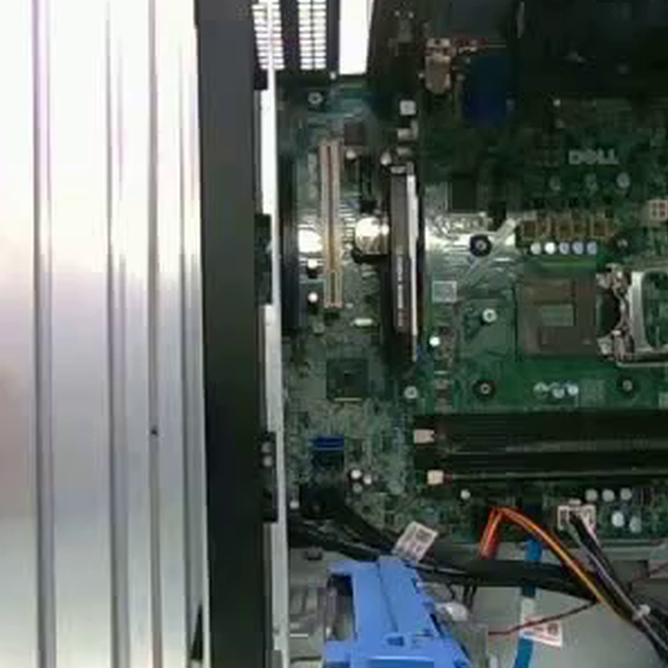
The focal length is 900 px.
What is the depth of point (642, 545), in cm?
47.1
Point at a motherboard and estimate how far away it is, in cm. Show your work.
Location: (502, 289)
Edges: (504, 503), (509, 118)
Span in pixels = sqrt((509 - 504)^2 + (503 - 118)^2) = 385 px
True span: about 20.2 cm
Depth = focal length * true span / span in pixels = 900 * 20.2 / 385 = 47.2 cm
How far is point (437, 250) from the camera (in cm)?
46.5
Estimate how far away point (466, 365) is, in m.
0.465
